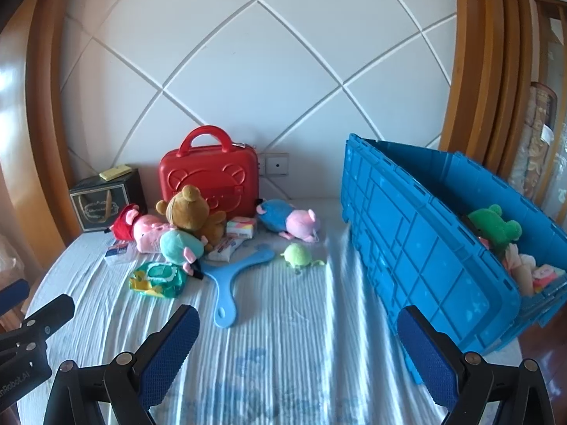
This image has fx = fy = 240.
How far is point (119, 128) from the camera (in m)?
0.603
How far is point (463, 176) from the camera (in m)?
0.608
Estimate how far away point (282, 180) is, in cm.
85.8
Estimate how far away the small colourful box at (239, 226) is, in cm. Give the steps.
True size: about 8.0 cm
Opposite edges: (226, 225), (255, 228)
Size in the image = sqrt((255 - 226)^2 + (228 - 225)^2) = 29 px
Distance = focal length * true size / size in the image = 240 * 8.0 / 29 = 66.2 cm
